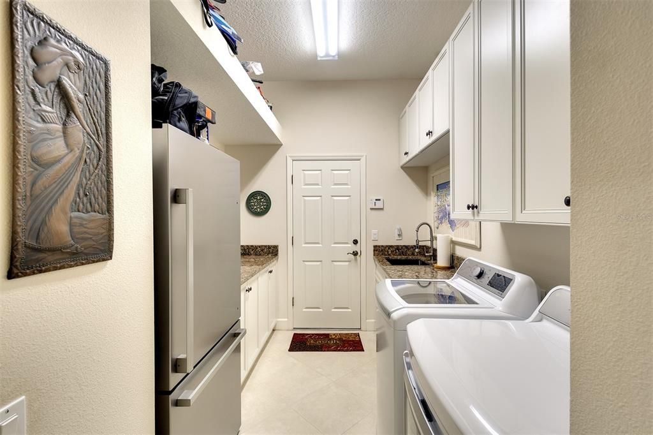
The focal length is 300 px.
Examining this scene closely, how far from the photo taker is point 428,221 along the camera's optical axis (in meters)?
3.35

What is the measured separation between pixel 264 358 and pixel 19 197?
260 centimetres

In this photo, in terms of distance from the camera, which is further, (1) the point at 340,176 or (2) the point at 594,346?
(1) the point at 340,176

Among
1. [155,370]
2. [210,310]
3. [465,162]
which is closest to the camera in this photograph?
[155,370]

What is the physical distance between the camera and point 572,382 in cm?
43

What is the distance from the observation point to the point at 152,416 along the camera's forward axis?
101cm

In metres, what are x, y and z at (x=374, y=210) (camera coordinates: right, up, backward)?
(0.55, 0.08, -3.44)

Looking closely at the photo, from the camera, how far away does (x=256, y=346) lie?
8.46ft

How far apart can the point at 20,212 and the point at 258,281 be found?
7.08 ft

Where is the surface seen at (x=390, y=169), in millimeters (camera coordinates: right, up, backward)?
(726, 546, -3420)

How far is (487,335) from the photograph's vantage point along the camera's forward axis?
105 centimetres

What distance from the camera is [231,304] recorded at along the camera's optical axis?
1592mm

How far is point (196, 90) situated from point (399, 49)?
1839 mm

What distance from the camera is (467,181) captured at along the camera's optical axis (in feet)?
5.49

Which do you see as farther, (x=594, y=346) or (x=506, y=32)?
(x=506, y=32)

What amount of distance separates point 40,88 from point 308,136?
2.94 m

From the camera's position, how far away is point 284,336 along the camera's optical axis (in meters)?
3.30

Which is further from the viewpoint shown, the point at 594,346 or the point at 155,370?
the point at 155,370

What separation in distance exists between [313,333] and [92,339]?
285 cm

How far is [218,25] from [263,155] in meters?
1.95

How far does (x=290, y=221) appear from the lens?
3455 mm

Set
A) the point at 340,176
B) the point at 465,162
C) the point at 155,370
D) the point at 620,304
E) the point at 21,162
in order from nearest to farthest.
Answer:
1. the point at 620,304
2. the point at 21,162
3. the point at 155,370
4. the point at 465,162
5. the point at 340,176

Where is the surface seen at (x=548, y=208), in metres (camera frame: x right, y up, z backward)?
(0.77, 0.03, -1.04)
